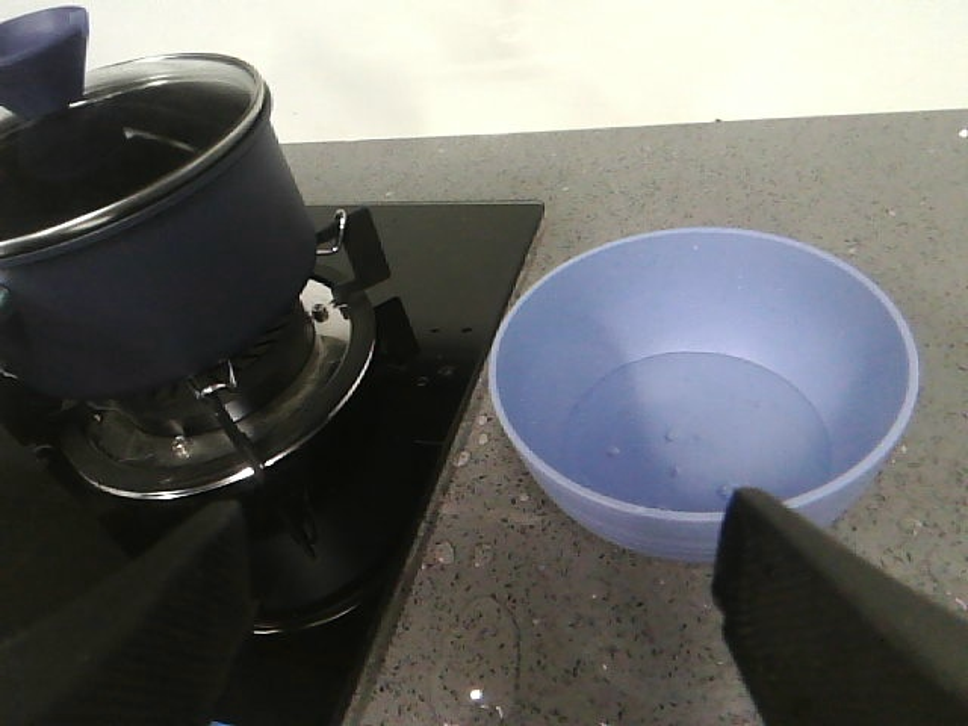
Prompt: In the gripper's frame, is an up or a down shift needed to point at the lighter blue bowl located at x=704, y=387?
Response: down

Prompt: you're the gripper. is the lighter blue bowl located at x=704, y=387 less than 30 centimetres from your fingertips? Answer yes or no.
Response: yes

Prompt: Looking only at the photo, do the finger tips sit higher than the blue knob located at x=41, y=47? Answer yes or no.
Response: no

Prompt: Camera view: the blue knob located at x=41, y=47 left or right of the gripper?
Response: left

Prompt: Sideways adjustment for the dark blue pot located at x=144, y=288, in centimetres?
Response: left 13.4 centimetres

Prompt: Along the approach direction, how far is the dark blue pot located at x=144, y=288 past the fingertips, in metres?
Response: 0.187 metres

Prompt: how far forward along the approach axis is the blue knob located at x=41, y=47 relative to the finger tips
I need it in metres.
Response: 0.212 metres

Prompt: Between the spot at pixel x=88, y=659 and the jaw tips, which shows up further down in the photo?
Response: the spot at pixel x=88, y=659

